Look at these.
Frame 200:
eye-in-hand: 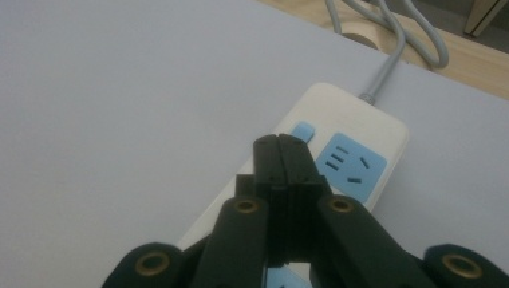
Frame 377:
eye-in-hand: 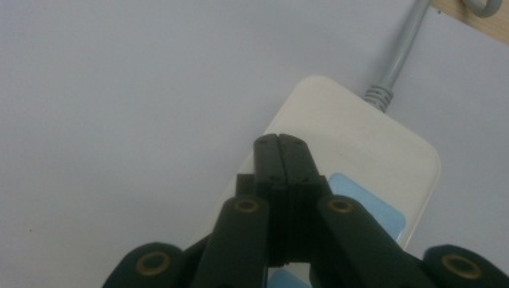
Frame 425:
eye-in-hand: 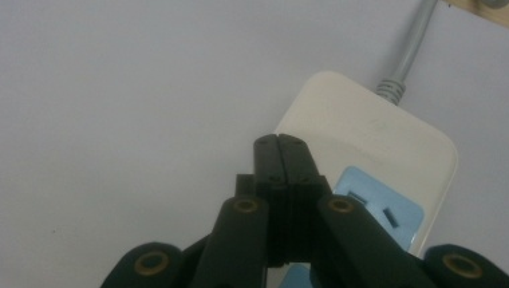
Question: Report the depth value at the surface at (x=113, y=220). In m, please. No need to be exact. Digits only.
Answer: 0.13

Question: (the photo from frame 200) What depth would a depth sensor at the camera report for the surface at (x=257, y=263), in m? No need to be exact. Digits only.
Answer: 0.05

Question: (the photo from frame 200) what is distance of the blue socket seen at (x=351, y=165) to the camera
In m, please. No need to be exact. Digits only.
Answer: 0.17

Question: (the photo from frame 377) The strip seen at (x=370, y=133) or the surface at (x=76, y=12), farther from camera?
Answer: surface at (x=76, y=12)

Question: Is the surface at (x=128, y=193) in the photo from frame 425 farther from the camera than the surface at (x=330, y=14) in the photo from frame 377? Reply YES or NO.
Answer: NO

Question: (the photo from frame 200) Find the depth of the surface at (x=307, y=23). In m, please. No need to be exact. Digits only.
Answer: 0.27

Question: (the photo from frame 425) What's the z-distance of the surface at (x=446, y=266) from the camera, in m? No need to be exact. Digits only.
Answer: 0.06

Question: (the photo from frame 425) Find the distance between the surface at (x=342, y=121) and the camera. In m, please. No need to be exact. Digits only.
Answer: 0.12

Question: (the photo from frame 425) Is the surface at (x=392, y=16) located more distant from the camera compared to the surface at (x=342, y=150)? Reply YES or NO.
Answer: YES

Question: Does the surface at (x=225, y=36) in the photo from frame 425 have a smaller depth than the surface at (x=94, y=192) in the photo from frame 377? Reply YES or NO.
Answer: NO

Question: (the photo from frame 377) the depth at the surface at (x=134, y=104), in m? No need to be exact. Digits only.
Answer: 0.14

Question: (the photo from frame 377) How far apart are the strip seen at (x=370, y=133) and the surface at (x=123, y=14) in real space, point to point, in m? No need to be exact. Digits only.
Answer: 0.13

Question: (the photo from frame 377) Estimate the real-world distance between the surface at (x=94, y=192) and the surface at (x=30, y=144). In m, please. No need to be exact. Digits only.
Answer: 0.04

